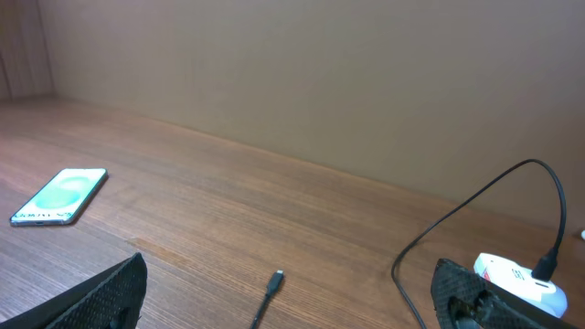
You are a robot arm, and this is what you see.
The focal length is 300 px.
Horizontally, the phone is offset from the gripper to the left.
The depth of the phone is 38.9 cm.
